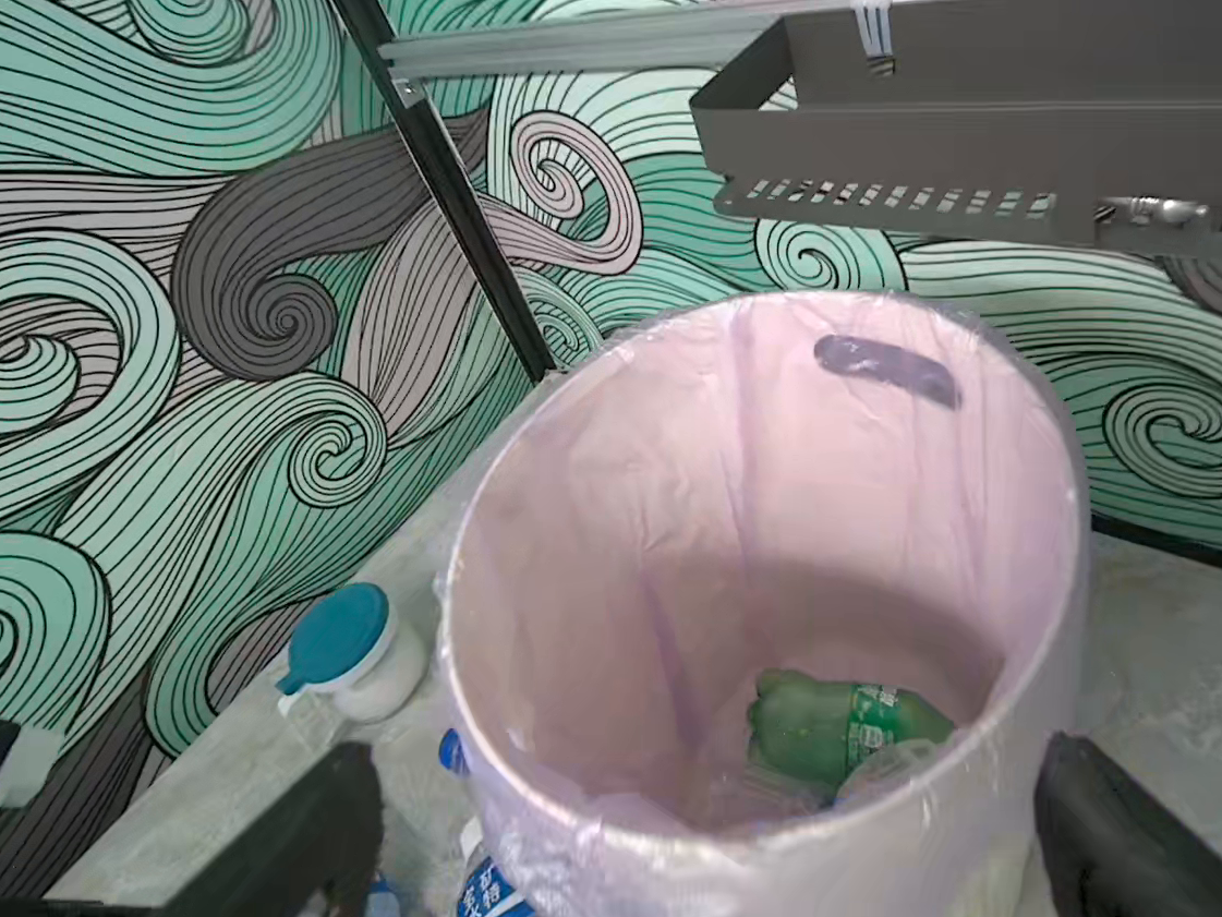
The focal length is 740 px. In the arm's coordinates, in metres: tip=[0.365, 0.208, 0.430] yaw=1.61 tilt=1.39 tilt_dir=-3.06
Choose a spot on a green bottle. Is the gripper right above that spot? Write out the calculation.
Green bottle: pixel (817, 722)
Spot straight below the gripper: below the image
Offset right in the image: about -0.010 m
Offset up in the image: about 0.200 m
Image right, in the arm's axes = (cos(yaw), sin(yaw)) = (cos(1.61), sin(1.61)) = (-0.039, 0.999)
Image up, in the arm's axes = (-sin(yaw), cos(yaw)) = (-0.999, -0.039)
Move = offset right * image right + offset up * image up = -0.010 * (-0.039, 0.999) + 0.200 * (-0.999, -0.039) = (-0.199, -0.018) m
Goal = tip + move = (0.365, 0.208) + (-0.199, -0.018) = (0.166, 0.190) m
Distance to move = sqrt((-0.199)^2 + (-0.018)^2) = 0.200 m
Lined up (within 0.02 m)? 0.200 >= 0.02, so no
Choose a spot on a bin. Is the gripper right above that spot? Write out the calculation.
Bin: pixel (795, 486)
Spot straight below the gripper: below the image
Offset right in the image: about 0.004 m
Offset up in the image: about 0.284 m
Image right, in the arm's axes = (cos(yaw), sin(yaw)) = (cos(1.61), sin(1.61)) = (-0.039, 0.999)
Image up, in the arm's axes = (-sin(yaw), cos(yaw)) = (-0.999, -0.039)
Move = offset right * image right + offset up * image up = 0.004 * (-0.039, 0.999) + 0.284 * (-0.999, -0.039) = (-0.284, -0.007) m
Goal = tip + move = (0.365, 0.208) + (-0.284, -0.007) = (0.081, 0.201) m
Distance to move = sqrt((-0.284)^2 + (-0.007)^2) = 0.284 m
Lined up (within 0.02 m)? 0.284 >= 0.02, so no
